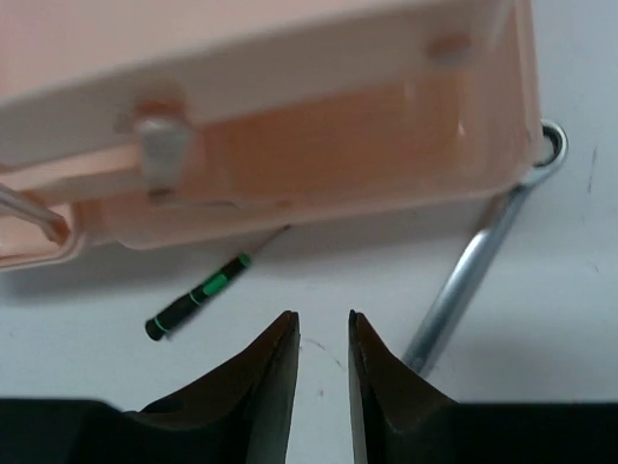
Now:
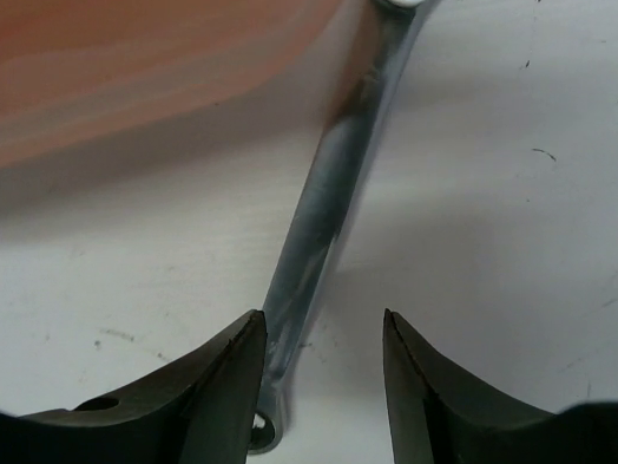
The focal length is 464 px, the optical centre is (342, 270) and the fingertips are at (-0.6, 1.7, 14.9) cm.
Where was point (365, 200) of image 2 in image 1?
[483, 284]
